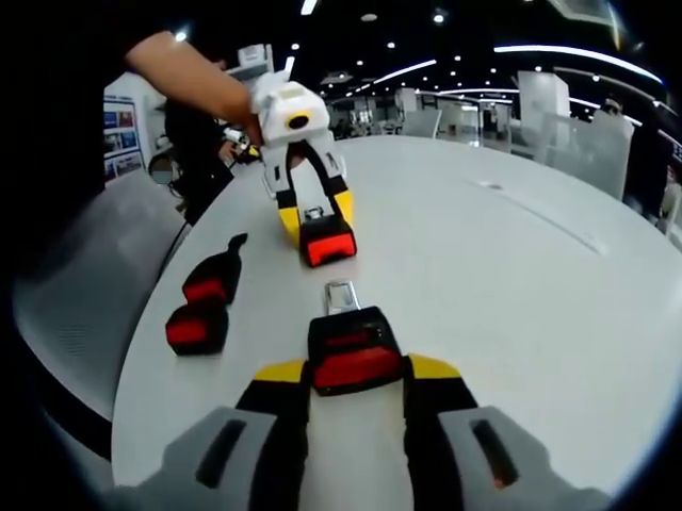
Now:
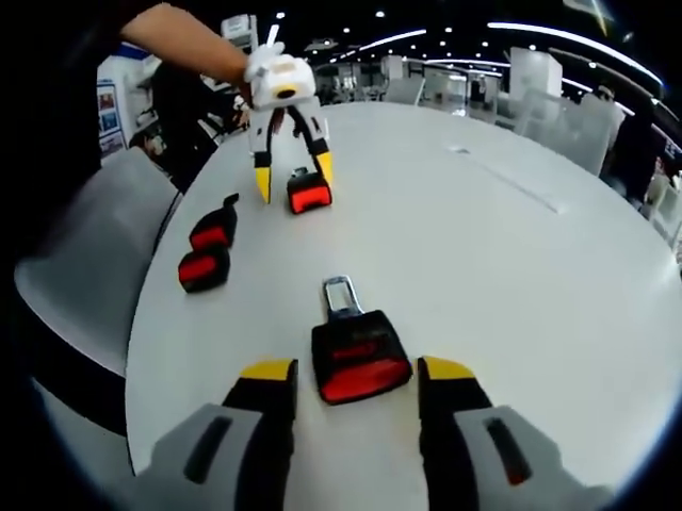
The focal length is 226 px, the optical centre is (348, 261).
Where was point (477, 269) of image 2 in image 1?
[527, 340]
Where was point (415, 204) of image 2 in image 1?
[449, 256]
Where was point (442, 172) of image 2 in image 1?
[474, 213]
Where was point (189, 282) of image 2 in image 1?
[177, 346]
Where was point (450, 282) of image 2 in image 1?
[497, 362]
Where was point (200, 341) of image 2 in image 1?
[190, 416]
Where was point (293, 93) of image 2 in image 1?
[305, 120]
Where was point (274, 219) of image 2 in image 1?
[283, 271]
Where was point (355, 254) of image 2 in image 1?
hidden
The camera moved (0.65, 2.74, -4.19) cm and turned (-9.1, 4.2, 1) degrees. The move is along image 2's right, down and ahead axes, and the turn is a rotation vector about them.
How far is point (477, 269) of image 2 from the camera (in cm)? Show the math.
Same point in image 1: (527, 340)
Lens distortion: too large to triangulate
Depth ≈ 17.5 cm
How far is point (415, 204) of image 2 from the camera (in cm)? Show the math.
Same point in image 1: (449, 256)
Lens distortion: too large to triangulate
Depth ≈ 25.6 cm
